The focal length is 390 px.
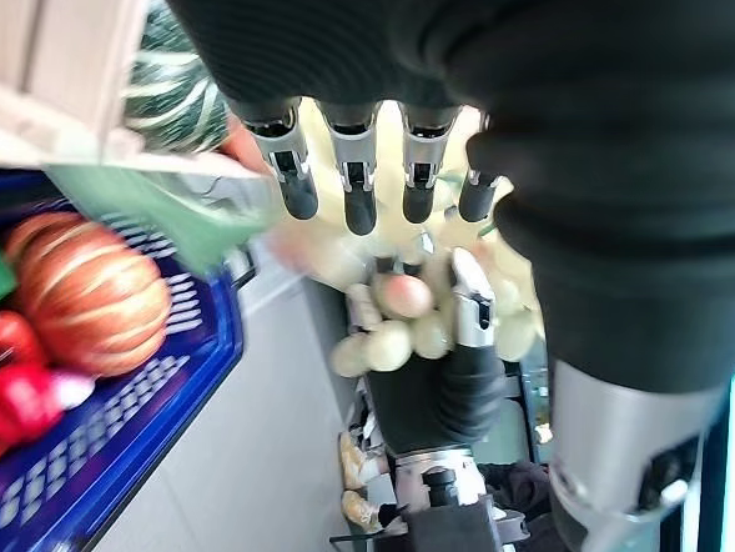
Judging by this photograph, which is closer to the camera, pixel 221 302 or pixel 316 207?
pixel 316 207

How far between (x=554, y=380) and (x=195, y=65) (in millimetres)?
437

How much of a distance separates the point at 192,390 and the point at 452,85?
1.751 ft

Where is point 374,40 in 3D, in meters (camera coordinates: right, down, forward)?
(0.001, -0.041, 0.072)

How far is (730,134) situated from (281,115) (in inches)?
3.67

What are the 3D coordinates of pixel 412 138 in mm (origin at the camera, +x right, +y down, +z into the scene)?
(15, -45, 131)

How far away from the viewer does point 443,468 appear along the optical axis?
0.241m

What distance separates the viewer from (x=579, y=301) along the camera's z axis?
6.0cm

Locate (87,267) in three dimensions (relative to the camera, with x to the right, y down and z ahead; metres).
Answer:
(-0.320, -0.008, 0.472)

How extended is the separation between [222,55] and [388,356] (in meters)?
0.147

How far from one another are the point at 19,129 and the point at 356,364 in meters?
0.292

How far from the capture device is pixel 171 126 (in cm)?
41.2

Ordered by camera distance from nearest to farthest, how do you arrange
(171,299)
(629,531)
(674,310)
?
(674,310) < (629,531) < (171,299)

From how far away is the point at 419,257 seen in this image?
205 millimetres

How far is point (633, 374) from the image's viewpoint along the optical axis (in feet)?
0.200

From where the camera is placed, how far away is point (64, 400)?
47.6 cm

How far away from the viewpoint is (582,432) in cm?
7.4

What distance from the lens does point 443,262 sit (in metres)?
0.201

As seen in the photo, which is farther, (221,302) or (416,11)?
(221,302)

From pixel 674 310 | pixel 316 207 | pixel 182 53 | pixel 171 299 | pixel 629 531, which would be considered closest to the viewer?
pixel 674 310

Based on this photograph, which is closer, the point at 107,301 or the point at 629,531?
the point at 629,531

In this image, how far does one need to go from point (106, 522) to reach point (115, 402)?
166 mm

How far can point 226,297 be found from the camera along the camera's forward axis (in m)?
0.628
